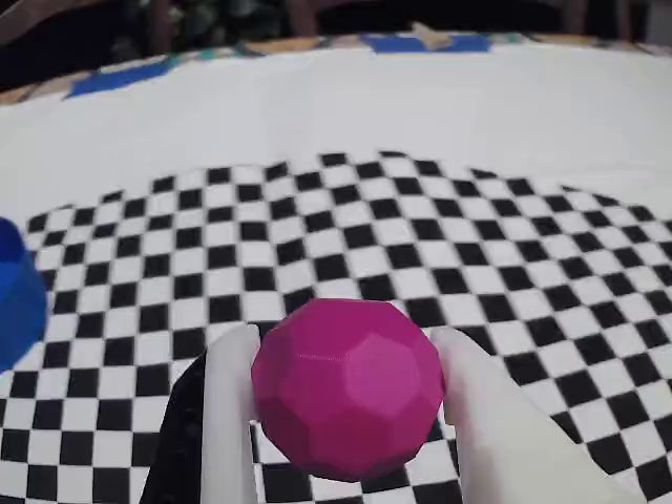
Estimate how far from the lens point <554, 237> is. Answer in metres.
0.338 m from the camera.
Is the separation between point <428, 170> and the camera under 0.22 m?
nope
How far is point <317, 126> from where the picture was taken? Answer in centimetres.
Estimated at 42.2 cm.
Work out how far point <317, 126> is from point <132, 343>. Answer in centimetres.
Just about 22.3 cm.
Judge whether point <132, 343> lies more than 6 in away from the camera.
yep
